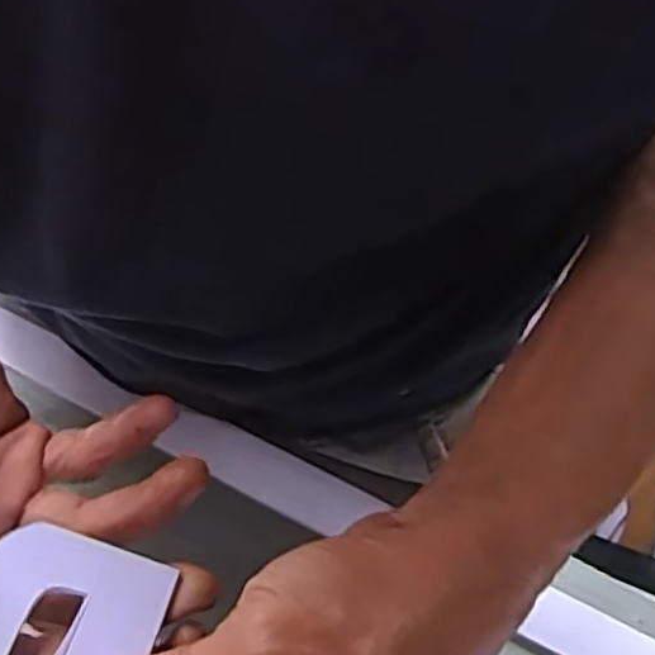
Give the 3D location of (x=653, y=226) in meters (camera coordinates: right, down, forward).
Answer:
(0.103, -0.033, 0.290)

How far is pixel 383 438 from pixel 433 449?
0.025 m

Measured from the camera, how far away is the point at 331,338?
11.88 inches

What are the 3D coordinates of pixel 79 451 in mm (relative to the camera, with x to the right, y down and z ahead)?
(-86, 43, 284)

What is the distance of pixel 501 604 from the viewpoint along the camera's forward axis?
23.1cm

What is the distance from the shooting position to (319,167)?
0.863ft

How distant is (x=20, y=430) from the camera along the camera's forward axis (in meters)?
0.291

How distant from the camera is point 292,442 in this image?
0.422m

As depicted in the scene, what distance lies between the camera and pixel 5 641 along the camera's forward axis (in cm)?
23.0

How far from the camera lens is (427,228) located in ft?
0.886

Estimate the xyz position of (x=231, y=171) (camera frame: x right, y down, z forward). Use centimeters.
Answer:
(-3.0, -4.8, 26.0)

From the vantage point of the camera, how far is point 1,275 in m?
0.319

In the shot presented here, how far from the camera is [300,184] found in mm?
265
